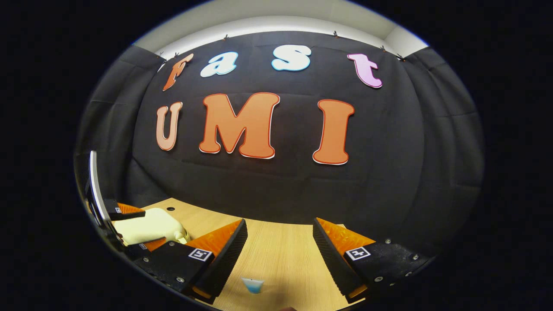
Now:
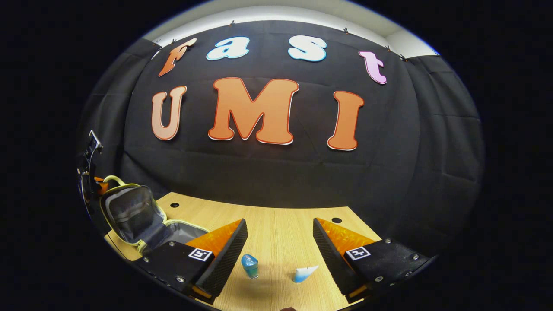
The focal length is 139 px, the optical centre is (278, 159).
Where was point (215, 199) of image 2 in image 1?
[207, 208]
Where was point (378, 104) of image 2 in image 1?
[373, 111]
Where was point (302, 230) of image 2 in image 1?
[281, 246]
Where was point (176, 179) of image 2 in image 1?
[174, 186]
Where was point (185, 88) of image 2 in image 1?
[181, 104]
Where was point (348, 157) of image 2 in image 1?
[338, 172]
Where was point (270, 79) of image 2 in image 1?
[252, 93]
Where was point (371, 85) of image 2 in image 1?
[364, 90]
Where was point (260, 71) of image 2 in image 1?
[245, 86]
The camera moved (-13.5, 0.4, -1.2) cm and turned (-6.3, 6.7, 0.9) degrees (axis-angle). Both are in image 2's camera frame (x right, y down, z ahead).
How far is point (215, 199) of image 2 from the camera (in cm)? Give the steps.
Match in image 1: (207, 208)
Lens distortion: too large to triangulate
Depth by eye ≈ 64.2 cm
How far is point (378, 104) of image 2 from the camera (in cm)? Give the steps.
Match in image 1: (373, 111)
Lens distortion: too large to triangulate
Depth by eye ≈ 50.5 cm
